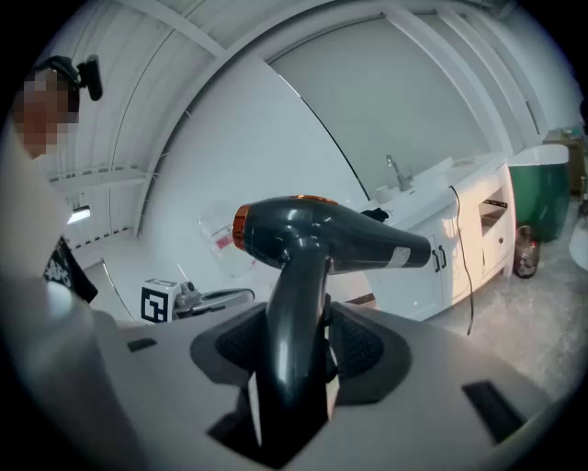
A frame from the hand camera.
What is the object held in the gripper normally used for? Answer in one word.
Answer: Drying
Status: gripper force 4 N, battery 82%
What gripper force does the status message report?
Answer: The reported gripper force is 4 N.
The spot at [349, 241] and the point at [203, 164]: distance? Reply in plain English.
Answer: The segment joining the spot at [349, 241] and the point at [203, 164] has a length of 164.7 centimetres.
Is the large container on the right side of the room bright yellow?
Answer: No, it's green.
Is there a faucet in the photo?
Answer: Yes, there is a faucet above the white cabinet.
